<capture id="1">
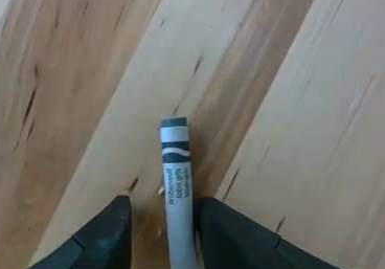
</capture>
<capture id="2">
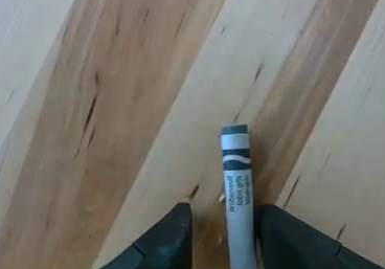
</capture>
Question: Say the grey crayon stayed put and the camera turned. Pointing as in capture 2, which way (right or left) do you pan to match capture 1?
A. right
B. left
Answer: A. right

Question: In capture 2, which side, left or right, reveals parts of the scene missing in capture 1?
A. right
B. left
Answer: B. left

